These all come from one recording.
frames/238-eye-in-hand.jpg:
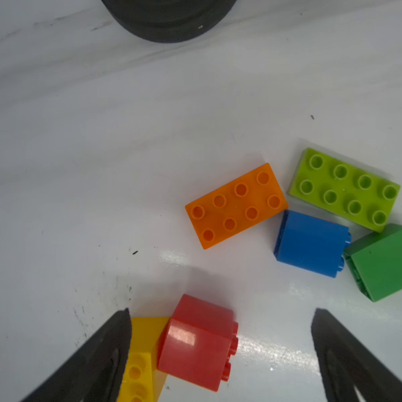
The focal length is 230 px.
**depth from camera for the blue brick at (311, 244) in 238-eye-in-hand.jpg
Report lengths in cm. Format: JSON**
{"value_cm": 14.0}

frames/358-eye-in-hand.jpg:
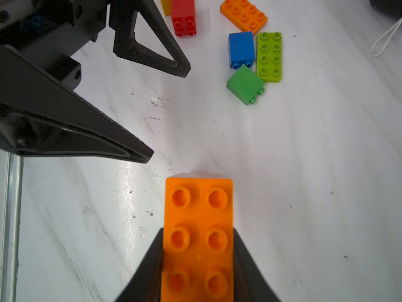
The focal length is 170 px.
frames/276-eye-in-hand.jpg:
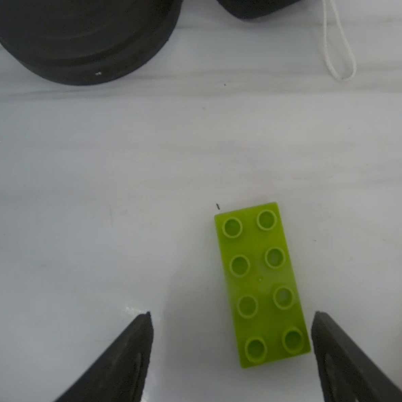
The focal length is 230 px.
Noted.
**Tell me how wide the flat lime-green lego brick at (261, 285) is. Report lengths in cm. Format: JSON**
{"value_cm": 3.1}

